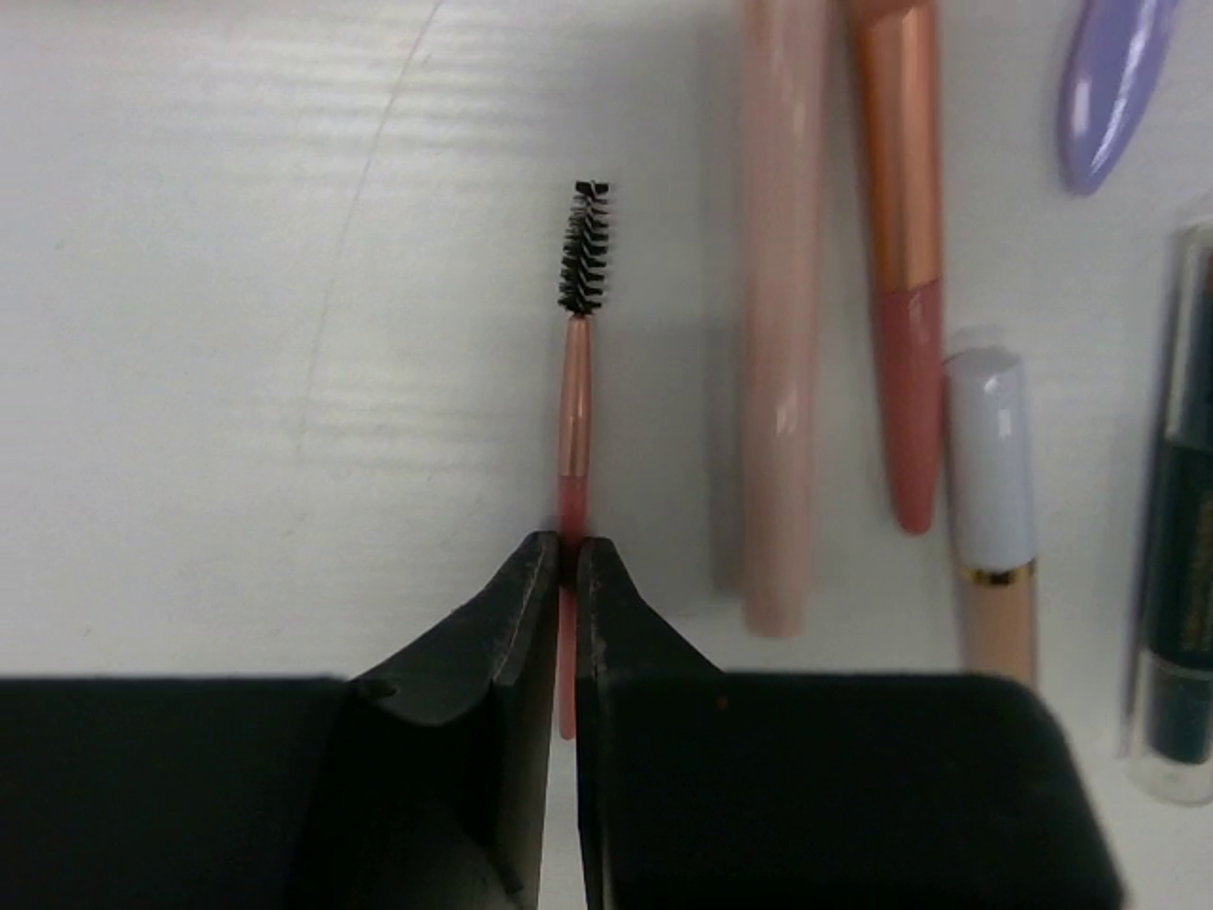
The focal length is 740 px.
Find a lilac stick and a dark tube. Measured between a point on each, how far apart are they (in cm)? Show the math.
Lilac stick: at (1113, 76), depth ~ 11.3 cm
Dark tube: at (1179, 569), depth ~ 13.9 cm
Difference across the image ~ 8.5 cm
Depth difference = 13.9 - 11.3 = 2.6 cm
Distance = sqrt(difference across the image**2 + depth difference**2) = sqrt(8.5**2 + 2.6**2) = 8.9 cm
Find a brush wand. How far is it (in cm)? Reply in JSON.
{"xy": [575, 399], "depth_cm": 13.4}
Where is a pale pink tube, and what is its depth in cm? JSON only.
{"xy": [781, 285], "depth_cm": 12.4}
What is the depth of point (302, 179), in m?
0.121
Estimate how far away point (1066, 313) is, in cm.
12.9
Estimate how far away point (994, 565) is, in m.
0.139
